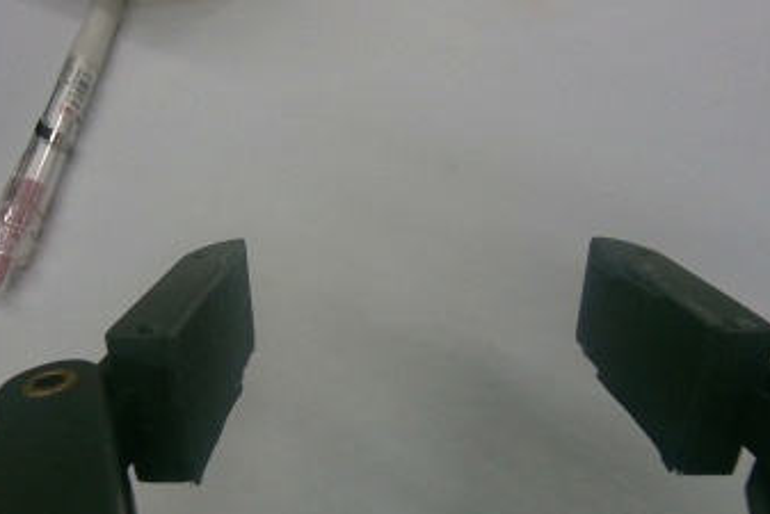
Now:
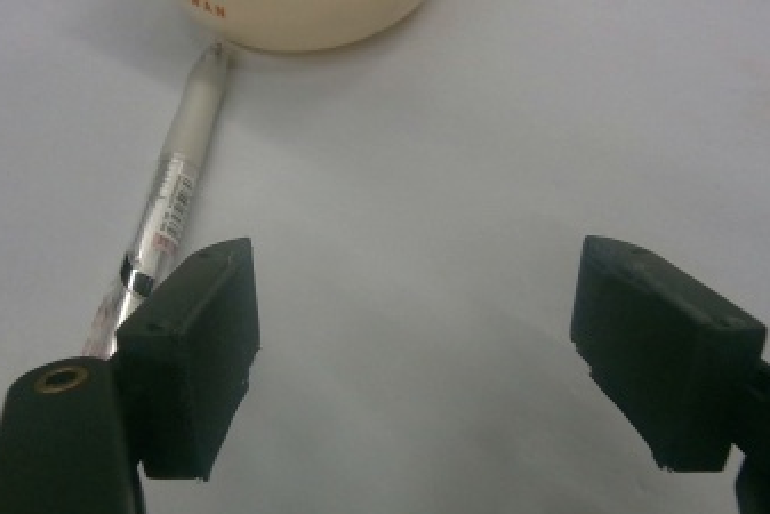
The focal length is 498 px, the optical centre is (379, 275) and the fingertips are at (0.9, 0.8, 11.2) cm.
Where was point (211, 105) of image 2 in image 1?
[107, 29]
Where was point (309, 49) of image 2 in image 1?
out of view
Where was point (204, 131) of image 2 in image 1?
[102, 46]
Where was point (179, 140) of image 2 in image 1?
[83, 44]
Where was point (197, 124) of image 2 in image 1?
[96, 38]
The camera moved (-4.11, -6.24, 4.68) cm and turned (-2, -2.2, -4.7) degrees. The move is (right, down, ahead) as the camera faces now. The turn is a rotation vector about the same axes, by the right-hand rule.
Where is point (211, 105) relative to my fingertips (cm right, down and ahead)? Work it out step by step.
Same point in image 1: (107, 29)
Lens distortion: small
Corrected for the turn = (107, 29) rotated by (2, 2.2, 4.7) degrees = (148, -9)
Shift in y = -9 − 105 = -114 px
Pixels from centre = -9 − 275 = -284 px
Depth = (focal length × move down − pixels from centre × move ahead) ÷ shift = (498 × (-6.24) − (-284) × 4.68) ÷ (-114) = (-3107.52 − (-1329.12)) ÷ (-114) = -1778.4 ÷ (-114) = 15.6 cm
Right of the camera = (x − centre x) × depth ÷ focal length = (211 − 379) × 15.6 ÷ 498 = -5.3 cm
Down from the camera = (y − centre y) × depth ÷ focal length = (105 − 275) × 15.6 ÷ 498 = -5.3 cm
From the fingertips = (right, down, depth) − fingertips = (-5.3, -5.3, 15.6) − (0.9, 0.8, 11.2) = (-6.2, -6.1, 4.4) cm
If I closed now, would that point be between the fingertips? no
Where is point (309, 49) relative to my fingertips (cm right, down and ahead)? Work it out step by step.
Same point in image 1: out of view, so can't triangulate
Depth ≈ 16.1 cm
Right of the camera = (x − centre x) × depth ÷ focal length = (309 − 379) × 16.1 ÷ 498 = -2.3 cm
Down from the camera = (y − centre y) × depth ÷ focal length = (49 − 275) × 16.1 ÷ 498 = -7.3 cm
From the fingertips = (right, down, depth) − fingertips = (-2.3, -7.3, 16.1) − (0.9, 0.8, 11.2) = (-3.2, -8.1, 4.9) cm
If I closed now, would that point be between the fingertips? no
